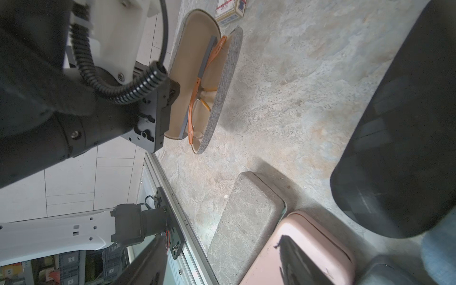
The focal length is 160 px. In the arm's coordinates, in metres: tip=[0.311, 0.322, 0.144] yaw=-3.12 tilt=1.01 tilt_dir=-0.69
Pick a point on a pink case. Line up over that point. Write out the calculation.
Pink case: pixel (331, 256)
Where the gripper would land: (311, 209)
Gap right in the picture ≈ 0.026 m
Gap up in the picture ≈ -0.028 m
Picture right, in the arm's axes = (cos(yaw), sin(yaw)) = (cos(-3.12), sin(-3.12)) = (-1.000, -0.022)
Picture up, in the arm's axes = (-sin(yaw), cos(yaw)) = (0.022, -1.000)
Move = gap right × picture right + gap up × picture up = 0.026 × (-1.000, -0.022) + (-0.028) × (0.022, -1.000) = (-0.027, 0.027) m
Target = tip + move = (0.311, 0.322) + (-0.027, 0.027) = (0.284, 0.349) m
Distance to move = √((-0.027)² + 0.027²) = 0.038 m
Lined up before moving (within 0.02 m)? 0.038 ≥ 0.02, so no
